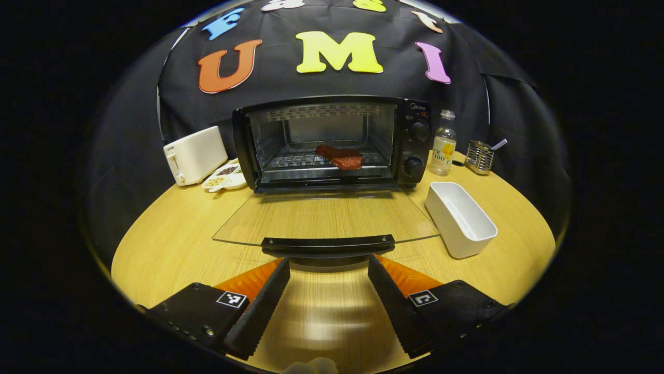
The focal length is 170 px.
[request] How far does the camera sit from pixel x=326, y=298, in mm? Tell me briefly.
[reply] The range from the camera to pixel x=326, y=298 is 137 millimeters.
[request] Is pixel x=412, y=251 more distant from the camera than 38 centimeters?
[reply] no
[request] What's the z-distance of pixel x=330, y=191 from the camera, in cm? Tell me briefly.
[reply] The camera sees pixel x=330, y=191 at a depth of 31.0 centimeters.
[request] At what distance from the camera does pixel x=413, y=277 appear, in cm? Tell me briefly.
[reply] Pixel x=413, y=277 appears at a camera distance of 9.3 centimeters.
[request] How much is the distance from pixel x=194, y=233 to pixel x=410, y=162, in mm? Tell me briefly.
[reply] Pixel x=410, y=162 lies at a distance from pixel x=194, y=233 of about 414 millimeters.
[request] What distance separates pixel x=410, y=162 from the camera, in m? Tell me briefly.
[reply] The camera sees pixel x=410, y=162 at a depth of 0.255 meters.
